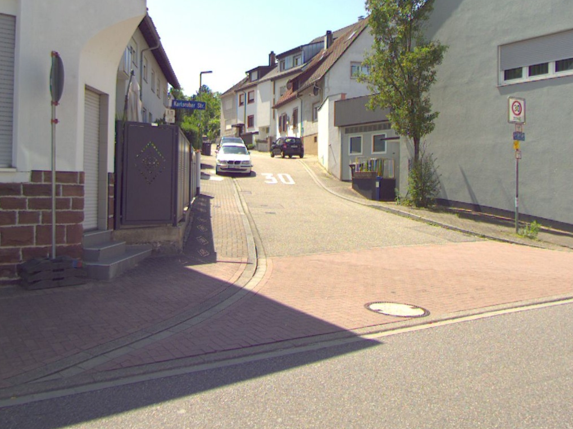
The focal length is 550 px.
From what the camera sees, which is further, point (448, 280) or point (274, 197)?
point (274, 197)

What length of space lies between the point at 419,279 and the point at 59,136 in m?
5.61

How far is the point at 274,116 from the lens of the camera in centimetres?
5134

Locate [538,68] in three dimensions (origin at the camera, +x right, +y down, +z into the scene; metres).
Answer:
(7.70, -4.37, 17.83)

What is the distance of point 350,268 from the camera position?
30.1 feet

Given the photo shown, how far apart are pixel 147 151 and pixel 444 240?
6.94 metres

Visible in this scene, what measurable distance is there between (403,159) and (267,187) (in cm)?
523

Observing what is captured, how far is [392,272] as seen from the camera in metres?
9.15

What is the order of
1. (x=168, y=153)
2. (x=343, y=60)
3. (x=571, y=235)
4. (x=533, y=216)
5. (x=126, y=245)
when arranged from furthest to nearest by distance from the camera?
1. (x=343, y=60)
2. (x=533, y=216)
3. (x=571, y=235)
4. (x=168, y=153)
5. (x=126, y=245)

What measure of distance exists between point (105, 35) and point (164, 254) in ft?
11.7

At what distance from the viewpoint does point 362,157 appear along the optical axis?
77.7 ft

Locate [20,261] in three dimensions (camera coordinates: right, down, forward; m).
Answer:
(-3.53, 0.61, 7.04)

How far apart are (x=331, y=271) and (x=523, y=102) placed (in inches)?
455

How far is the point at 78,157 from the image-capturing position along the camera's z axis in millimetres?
8083

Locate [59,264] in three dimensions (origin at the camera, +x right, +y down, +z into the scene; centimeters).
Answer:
(-299, 64, 705)

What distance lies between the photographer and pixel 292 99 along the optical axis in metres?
45.9

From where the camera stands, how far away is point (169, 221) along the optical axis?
9.91 m

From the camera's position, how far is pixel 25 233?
7.16 meters

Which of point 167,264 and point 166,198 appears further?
point 166,198

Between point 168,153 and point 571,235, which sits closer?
point 168,153

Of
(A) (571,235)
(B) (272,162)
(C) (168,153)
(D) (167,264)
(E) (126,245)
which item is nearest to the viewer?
(D) (167,264)

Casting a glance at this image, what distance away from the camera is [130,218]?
30.5 feet

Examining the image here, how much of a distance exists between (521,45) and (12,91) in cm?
1569
